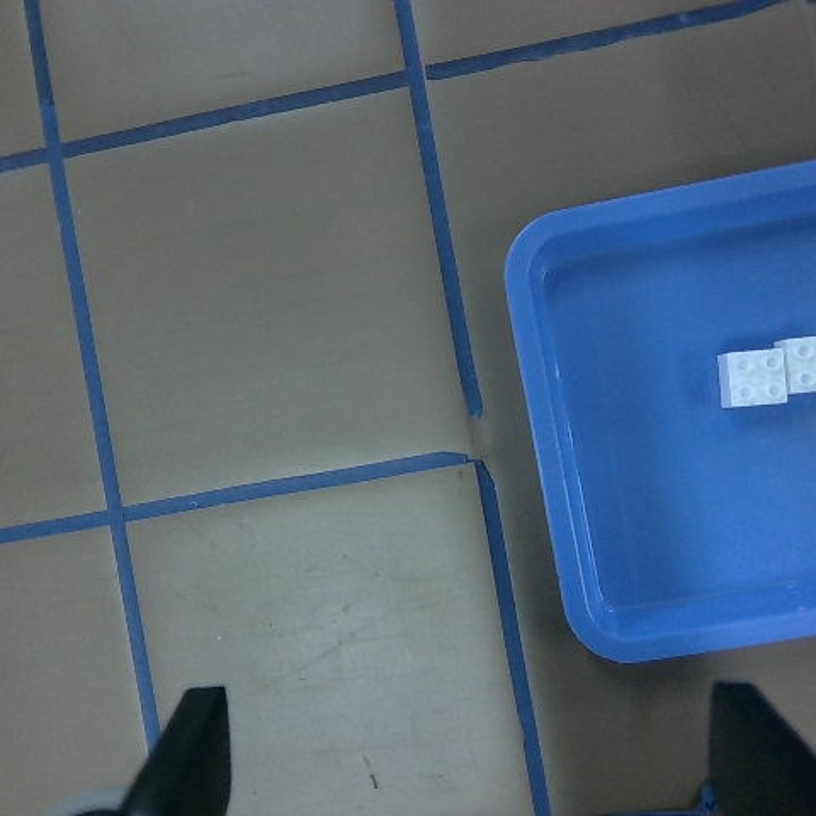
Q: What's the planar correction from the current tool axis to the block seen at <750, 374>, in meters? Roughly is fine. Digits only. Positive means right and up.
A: +0.19, +0.05
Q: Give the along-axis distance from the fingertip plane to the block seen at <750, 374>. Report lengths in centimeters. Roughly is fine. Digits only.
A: 31
